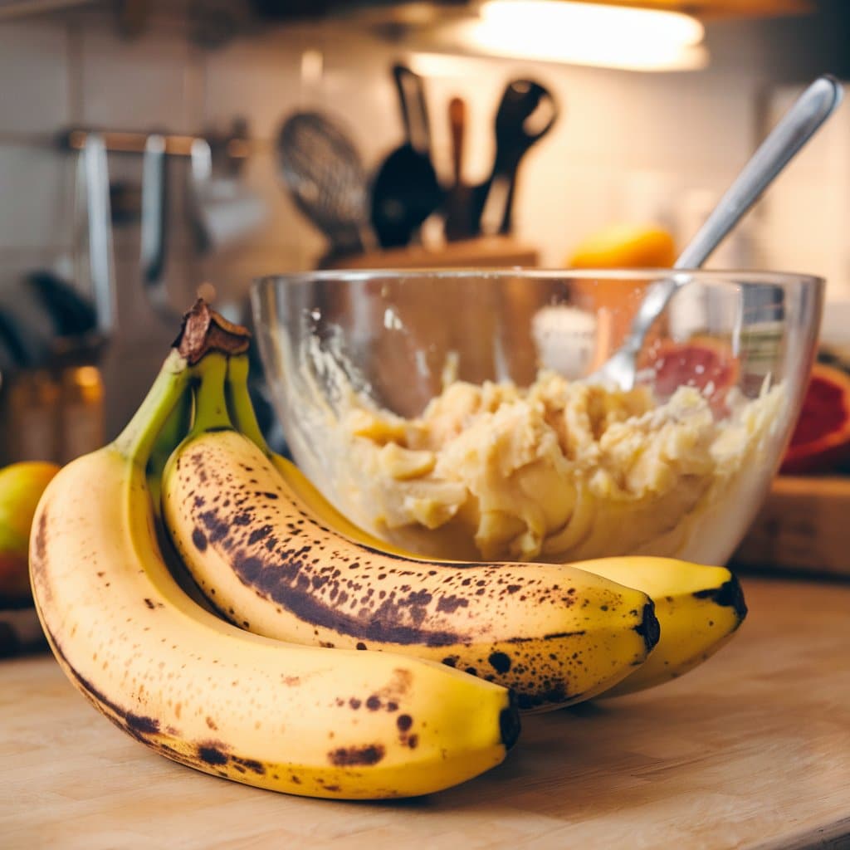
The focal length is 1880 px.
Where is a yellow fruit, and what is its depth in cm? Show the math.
Pixel: (626, 248)
Edges: (573, 252), (674, 245)
Apparent size = √((674 - 573)² + (252 - 245)²) = 101 px
Physical size ≈ 5.7 cm
Depth = focal length × physical size / apparent size = 1880 × 5.7 / 101 = 106.1 cm
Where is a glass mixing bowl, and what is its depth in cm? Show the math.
Pixel: (524, 414)
Edges: (273, 393), (795, 418)
Apparent size = √((795 - 273)² + (418 - 393)²) = 523 px
Physical size ≈ 20.0 cm
Depth = focal length × physical size / apparent size = 1880 × 20.0 / 523 = 71.9 cm
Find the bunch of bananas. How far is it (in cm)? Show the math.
Pixel: (320, 588)
Edges: (35, 536), (687, 669)
Apparent size = √((687 - 35)² + (669 - 536)²) = 665 px
Physical size ≈ 20.5 cm
Depth = focal length × physical size / apparent size = 1880 × 20.5 / 665 = 58.0 cm
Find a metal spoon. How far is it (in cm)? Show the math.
Pixel: (726, 217)
Edges: (601, 381), (833, 77)
Apparent size = √((833 - 601)² + (381 - 77)²) = 382 px
Physical size ≈ 15.2 cm
Depth = focal length × physical size / apparent size = 1880 × 15.2 / 382 = 74.8 cm
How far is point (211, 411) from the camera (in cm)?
65.8
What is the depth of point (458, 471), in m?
0.683
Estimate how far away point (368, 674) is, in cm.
54.3
